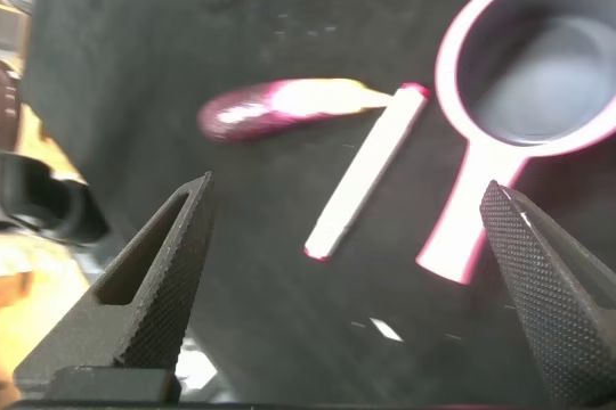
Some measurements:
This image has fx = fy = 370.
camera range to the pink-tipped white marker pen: 10.3 inches
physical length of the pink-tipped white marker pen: 6.1 inches
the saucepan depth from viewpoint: 8.3 inches
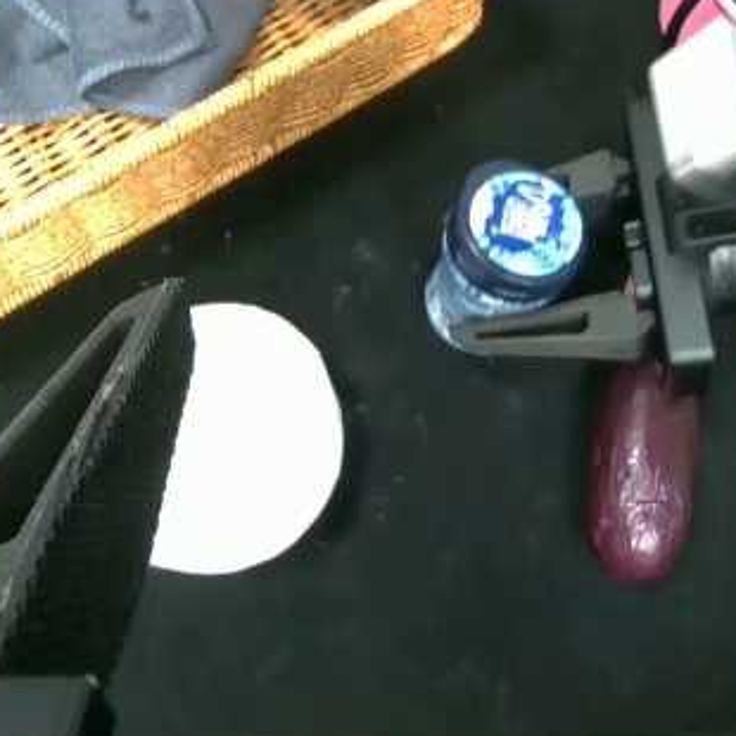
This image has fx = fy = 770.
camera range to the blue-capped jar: 10.4 inches
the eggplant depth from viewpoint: 11.7 inches
